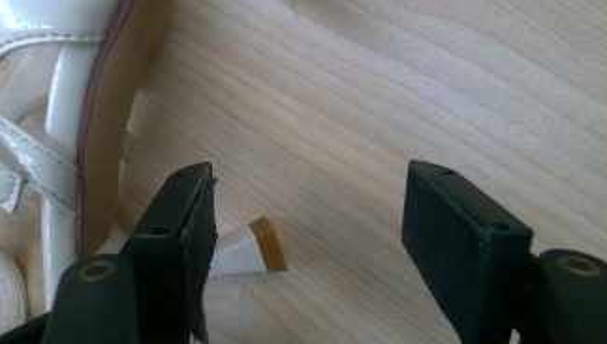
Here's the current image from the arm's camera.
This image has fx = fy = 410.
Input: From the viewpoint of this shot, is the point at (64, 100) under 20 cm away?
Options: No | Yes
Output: Yes
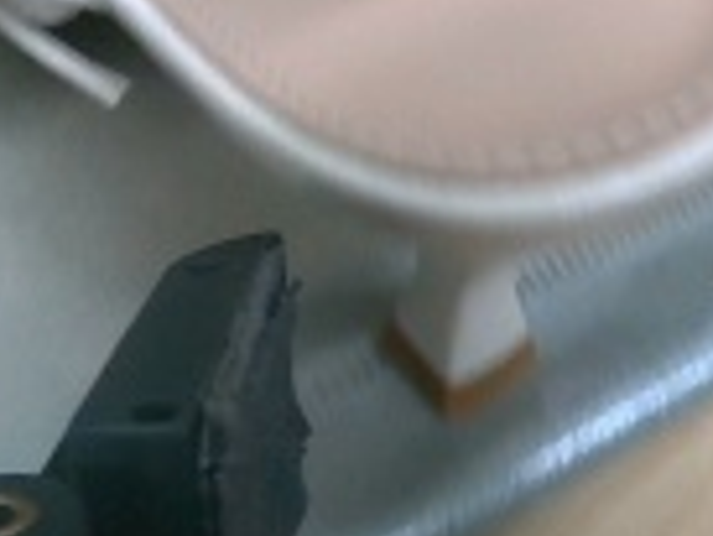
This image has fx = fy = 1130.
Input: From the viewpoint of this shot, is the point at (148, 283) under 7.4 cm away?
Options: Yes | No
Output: No
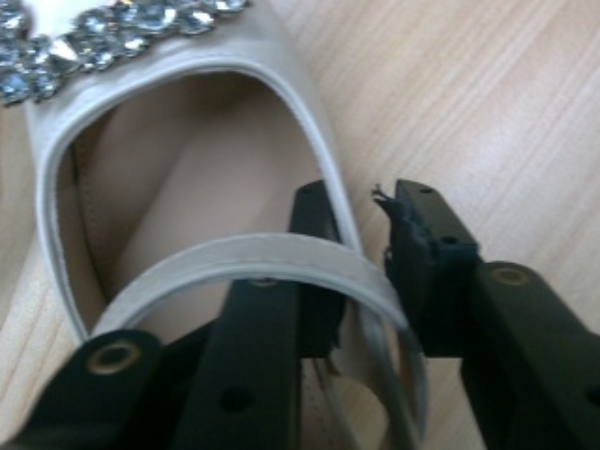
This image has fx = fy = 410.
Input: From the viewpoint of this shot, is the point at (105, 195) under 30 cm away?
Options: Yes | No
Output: Yes
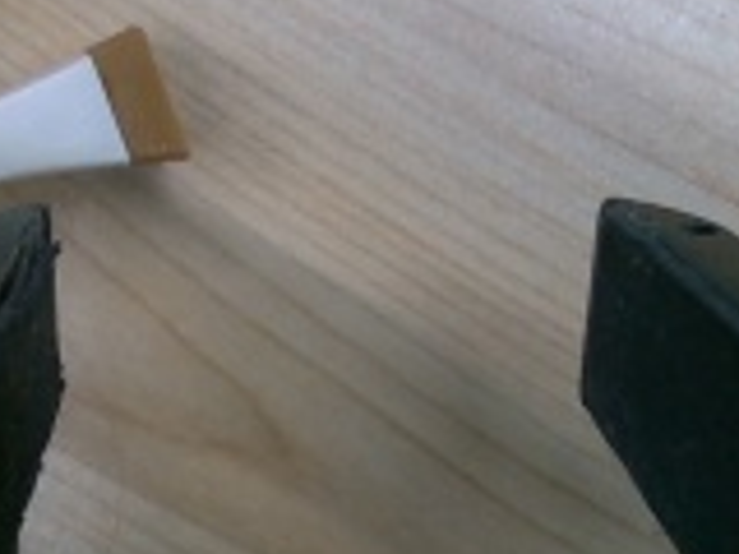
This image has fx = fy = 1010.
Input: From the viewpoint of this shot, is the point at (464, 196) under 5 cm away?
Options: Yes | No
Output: No
